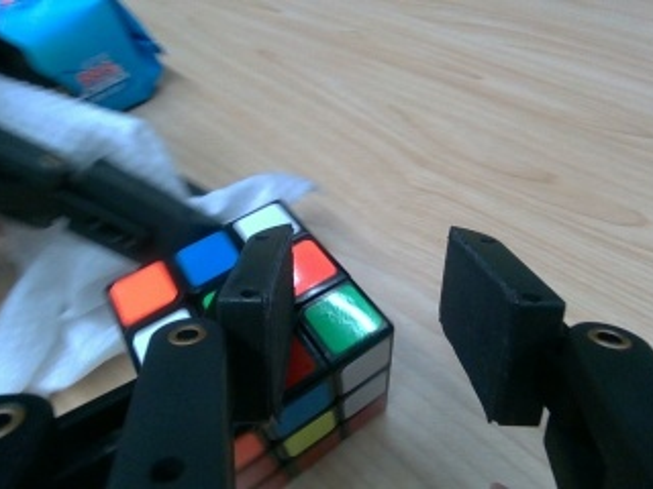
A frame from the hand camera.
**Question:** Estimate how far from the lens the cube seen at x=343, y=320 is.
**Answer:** That's 93 mm.

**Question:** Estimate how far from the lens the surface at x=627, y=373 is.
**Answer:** That's 61 mm.

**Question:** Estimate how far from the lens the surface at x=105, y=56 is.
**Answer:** That's 245 mm.

